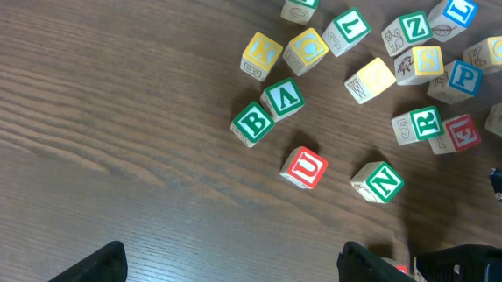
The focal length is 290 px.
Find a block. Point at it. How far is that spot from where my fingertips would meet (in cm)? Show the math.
Where the fingertips would meet: pixel (228, 258), depth ≈ 9.5 cm
Block: pixel (348, 30), depth ≈ 28.0 cm
Forward = object depth − fingertip depth = 28.0 − 9.5 = 18.5 cm
Right of the fingertips ≈ 11.7 cm
Down from the fingertips ≈ -16.0 cm
Distance = √(forward² + right² + down²) = √(18.5² + 11.7² + (-16.0)²) = 27.1 cm
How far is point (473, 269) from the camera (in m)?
0.184
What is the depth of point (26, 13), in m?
0.295
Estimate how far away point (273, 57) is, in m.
0.273
